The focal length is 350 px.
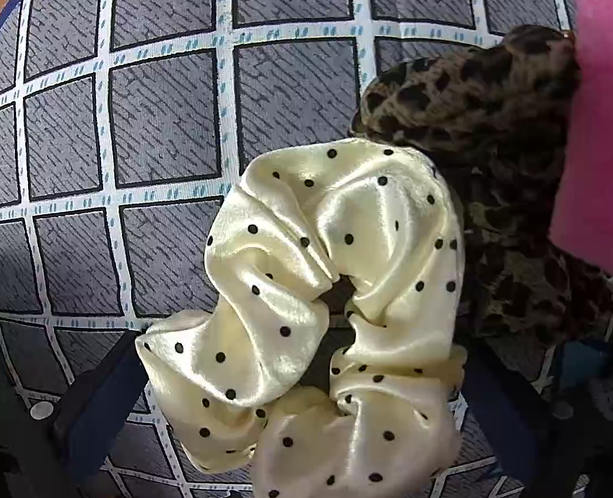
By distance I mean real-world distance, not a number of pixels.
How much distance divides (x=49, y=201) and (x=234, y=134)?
0.075 meters

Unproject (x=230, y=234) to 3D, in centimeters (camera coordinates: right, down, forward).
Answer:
(-1.8, -0.3, 8.0)

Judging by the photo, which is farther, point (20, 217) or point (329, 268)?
point (20, 217)

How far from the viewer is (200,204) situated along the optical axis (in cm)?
10.3

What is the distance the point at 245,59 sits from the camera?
9.0cm

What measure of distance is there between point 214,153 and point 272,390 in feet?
0.220

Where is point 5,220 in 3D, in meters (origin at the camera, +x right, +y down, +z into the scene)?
(-0.122, -0.010, 0.105)

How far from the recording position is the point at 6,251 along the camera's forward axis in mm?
109

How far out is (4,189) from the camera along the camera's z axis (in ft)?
0.331

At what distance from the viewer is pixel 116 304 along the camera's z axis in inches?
4.48

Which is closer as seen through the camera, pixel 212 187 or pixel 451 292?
pixel 451 292

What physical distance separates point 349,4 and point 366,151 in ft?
0.159

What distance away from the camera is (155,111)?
9.5 centimetres

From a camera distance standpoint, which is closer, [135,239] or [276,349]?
[276,349]

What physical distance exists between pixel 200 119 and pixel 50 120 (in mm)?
59

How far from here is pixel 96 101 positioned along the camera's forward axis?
9.3 cm

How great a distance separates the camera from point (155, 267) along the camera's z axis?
0.109m

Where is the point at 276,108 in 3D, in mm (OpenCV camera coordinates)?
(-9, -40, 95)

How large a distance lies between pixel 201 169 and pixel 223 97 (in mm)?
22

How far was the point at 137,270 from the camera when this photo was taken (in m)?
0.110
